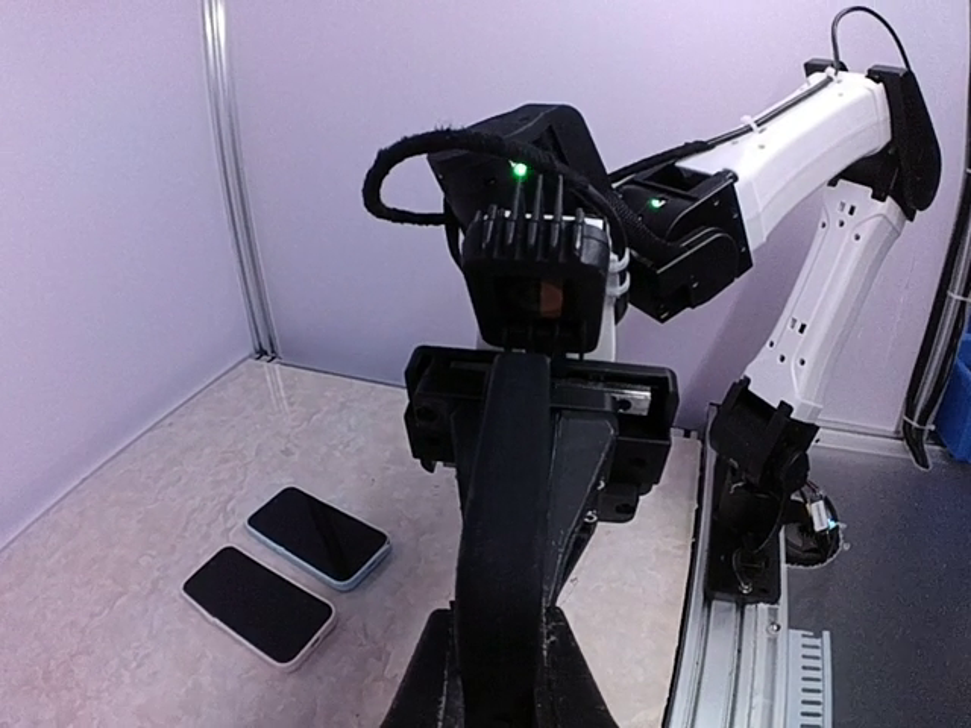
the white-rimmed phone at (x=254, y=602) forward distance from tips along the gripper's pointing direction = 21.2 centimeters
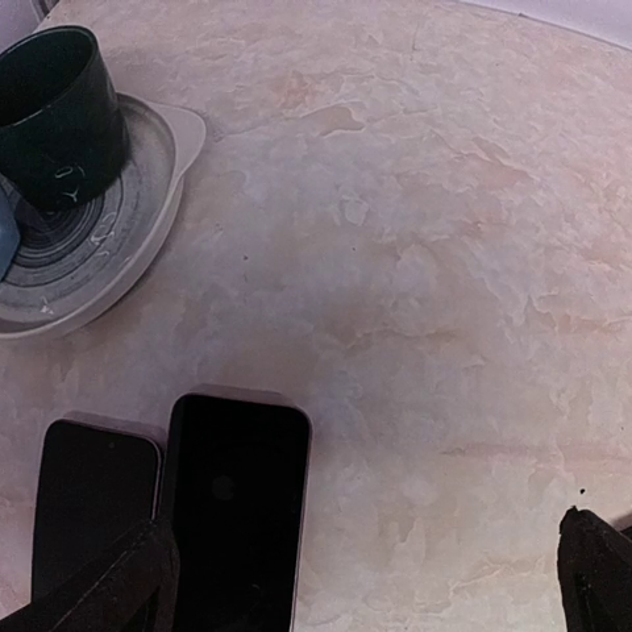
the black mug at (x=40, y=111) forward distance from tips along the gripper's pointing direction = 13.8 centimeters
